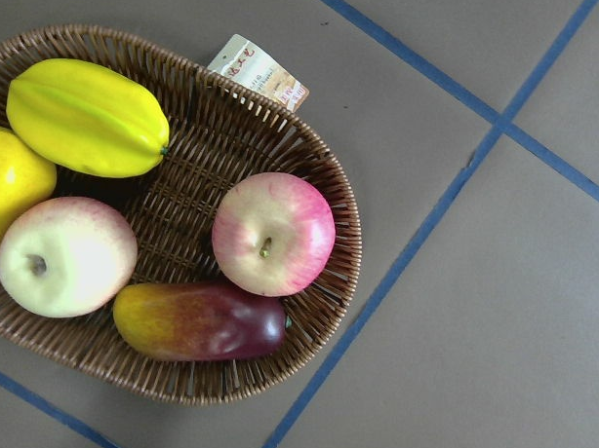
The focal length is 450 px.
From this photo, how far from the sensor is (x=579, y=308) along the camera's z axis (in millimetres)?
369

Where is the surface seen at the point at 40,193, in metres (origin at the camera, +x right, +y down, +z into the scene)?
(-0.171, -0.020, 0.299)

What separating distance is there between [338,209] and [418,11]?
0.17 m

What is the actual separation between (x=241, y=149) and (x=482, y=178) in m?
0.19

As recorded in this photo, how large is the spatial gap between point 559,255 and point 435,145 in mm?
137

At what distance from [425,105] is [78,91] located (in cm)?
24.4

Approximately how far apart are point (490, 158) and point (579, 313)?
0.15 meters

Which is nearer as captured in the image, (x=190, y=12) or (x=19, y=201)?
(x=19, y=201)

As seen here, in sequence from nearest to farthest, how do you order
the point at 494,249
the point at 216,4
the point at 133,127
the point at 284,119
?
the point at 133,127 < the point at 284,119 < the point at 216,4 < the point at 494,249

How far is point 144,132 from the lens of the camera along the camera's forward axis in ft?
0.95

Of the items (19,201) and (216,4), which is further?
(216,4)

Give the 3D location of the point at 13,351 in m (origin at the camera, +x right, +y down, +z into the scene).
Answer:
(-0.230, 0.102, 0.364)

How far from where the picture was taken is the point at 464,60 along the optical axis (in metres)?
0.34

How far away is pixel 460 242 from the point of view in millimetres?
362

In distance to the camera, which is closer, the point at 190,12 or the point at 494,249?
the point at 190,12

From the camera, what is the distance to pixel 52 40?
29.7cm

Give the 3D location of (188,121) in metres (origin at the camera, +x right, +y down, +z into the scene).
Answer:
(-0.082, -0.076, 0.334)

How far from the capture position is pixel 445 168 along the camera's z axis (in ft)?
1.16

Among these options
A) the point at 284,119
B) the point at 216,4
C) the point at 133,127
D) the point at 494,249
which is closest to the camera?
the point at 133,127

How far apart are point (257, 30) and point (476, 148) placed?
0.632 ft

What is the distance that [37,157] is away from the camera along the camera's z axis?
291mm

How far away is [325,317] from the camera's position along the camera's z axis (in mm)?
328

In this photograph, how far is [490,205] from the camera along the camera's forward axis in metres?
0.36
